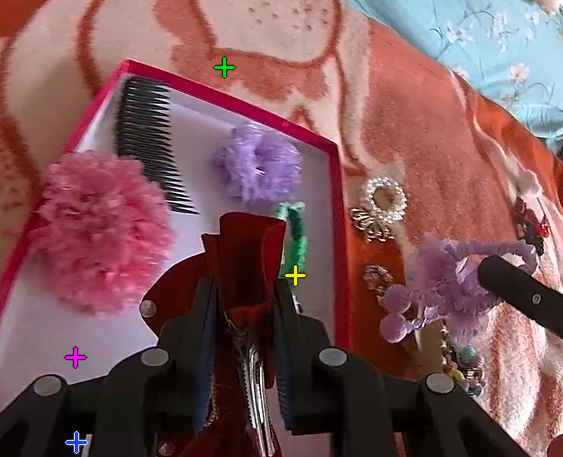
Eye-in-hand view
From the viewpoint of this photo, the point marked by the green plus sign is 33.8 centimeters away.
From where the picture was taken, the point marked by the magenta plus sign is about 16.4 centimeters away.
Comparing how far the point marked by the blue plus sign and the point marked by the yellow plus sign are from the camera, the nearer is the point marked by the blue plus sign.
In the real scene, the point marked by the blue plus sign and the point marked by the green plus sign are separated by 35.2 centimeters, point to point.
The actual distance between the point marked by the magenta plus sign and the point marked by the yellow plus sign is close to 15.7 centimeters.
